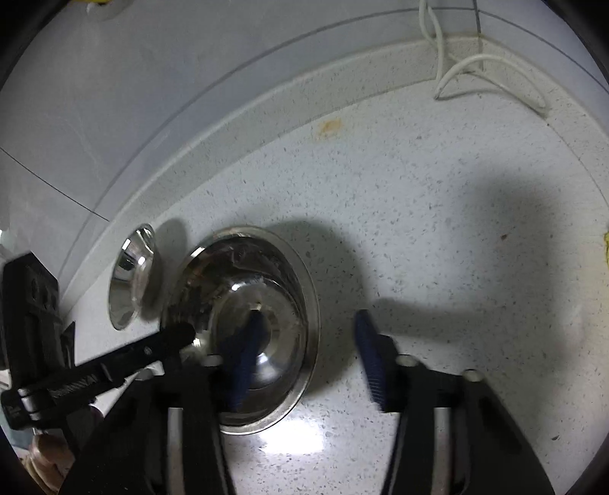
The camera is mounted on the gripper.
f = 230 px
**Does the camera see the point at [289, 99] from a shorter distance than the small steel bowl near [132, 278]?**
Yes.

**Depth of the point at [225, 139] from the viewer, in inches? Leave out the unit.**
8.0

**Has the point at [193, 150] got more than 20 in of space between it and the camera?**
No.

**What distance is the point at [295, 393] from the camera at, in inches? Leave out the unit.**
3.4

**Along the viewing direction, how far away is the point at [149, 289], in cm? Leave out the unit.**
19.2

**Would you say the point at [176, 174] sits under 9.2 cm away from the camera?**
No.

